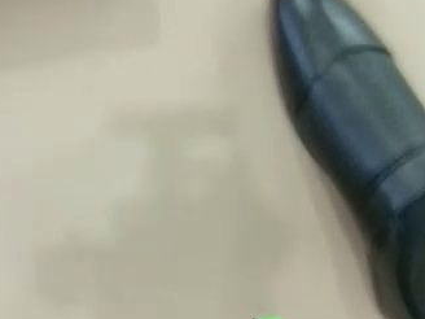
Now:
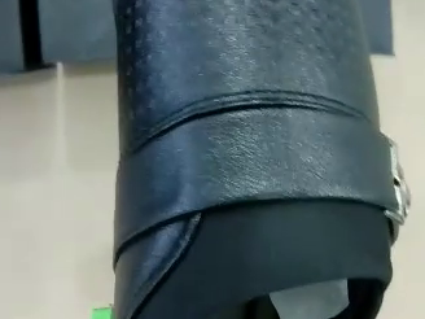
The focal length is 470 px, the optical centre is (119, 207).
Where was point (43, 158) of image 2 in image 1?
out of view
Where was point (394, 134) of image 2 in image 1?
[183, 10]
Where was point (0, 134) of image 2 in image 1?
out of view
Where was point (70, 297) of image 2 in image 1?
out of view
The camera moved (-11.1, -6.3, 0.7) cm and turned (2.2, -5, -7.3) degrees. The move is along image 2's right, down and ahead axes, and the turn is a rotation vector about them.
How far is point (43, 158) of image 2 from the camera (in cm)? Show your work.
Match in image 1: out of view, so can't triangulate
Depth ≈ 34.1 cm
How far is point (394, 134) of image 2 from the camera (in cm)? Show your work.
Match in image 1: (183, 10)
Lens distortion: too large to triangulate
Depth ≈ 29.7 cm
